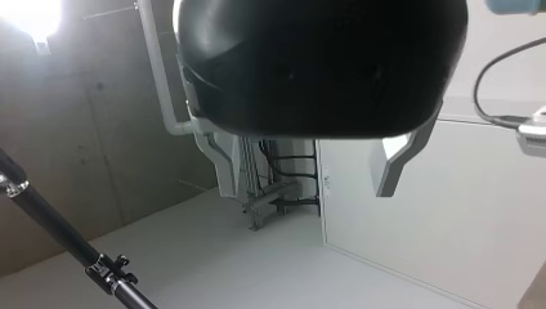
What's the depth to the spot at (80,222), in meters?
Answer: 2.1
Is the spot at (202,178) or the spot at (101,220) the nearer one?
Answer: spot at (101,220)
Is the spot at (169,240) less than 1.1 meters away from where the picture was taken?
Answer: No
What is the depth separation between the spot at (188,277) and the spot at (183,243), the farther of the two, in meters?
Answer: 0.3
From this vantage point, how far off is the spot at (220,267), in meters?
Answer: 1.8
